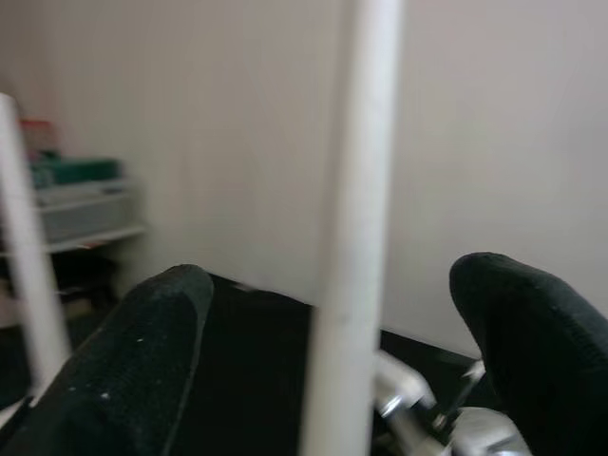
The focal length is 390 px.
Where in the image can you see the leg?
(352,228)

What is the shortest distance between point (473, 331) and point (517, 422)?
21 mm

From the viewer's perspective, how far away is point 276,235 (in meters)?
0.818

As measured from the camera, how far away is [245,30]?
768mm

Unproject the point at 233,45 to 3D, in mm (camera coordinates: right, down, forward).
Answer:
(-152, -371, 785)

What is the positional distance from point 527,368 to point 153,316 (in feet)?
0.227

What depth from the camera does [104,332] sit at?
6.7 cm

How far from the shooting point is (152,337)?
68 mm

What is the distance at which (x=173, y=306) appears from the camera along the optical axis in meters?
0.075

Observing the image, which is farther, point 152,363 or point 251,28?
point 251,28

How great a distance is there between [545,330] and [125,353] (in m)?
0.071

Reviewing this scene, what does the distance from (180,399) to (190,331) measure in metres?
0.013

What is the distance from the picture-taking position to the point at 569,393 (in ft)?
0.204

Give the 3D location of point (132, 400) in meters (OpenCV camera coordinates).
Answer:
(-0.028, 0.028, 0.062)

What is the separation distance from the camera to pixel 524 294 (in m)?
0.074

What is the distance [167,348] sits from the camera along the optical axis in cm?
7.2
